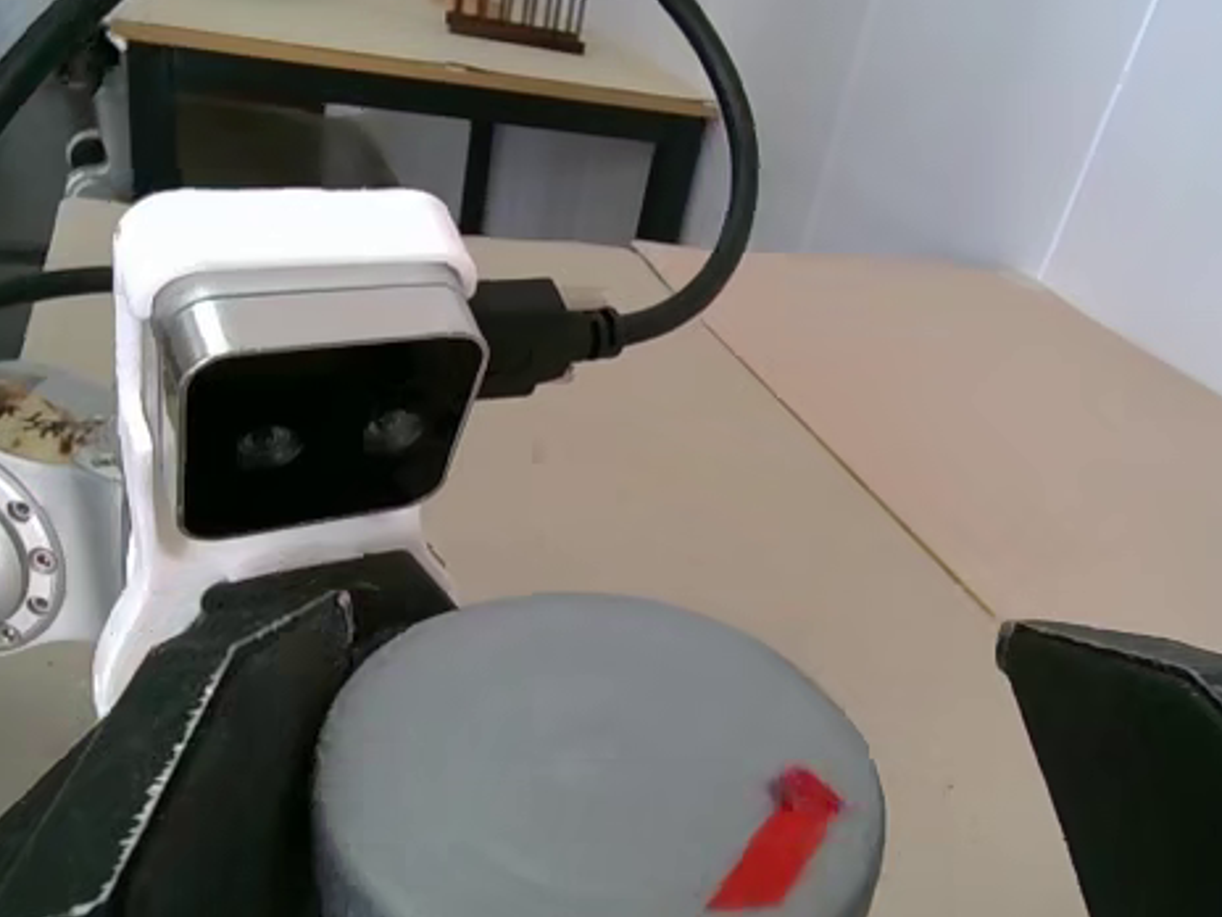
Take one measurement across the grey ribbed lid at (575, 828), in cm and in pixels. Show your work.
Actual size ≈ 4.5 cm
Edge pixels: (318, 784), (876, 881)
Size in pixels = √((876 - 318)² + (881 - 784)²) = 566 px
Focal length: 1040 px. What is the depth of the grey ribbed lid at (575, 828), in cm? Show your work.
Distance = focal length × actual size / size in pixels = 1040 × 4.5 / 566 = 8.3 cm
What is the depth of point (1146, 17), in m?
0.844
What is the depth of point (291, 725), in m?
0.084
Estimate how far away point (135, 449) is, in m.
0.145
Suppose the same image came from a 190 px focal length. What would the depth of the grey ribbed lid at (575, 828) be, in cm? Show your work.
Distance = focal length × actual size / size in pixels = 190 × 4.5 / 566 = 1.5 cm
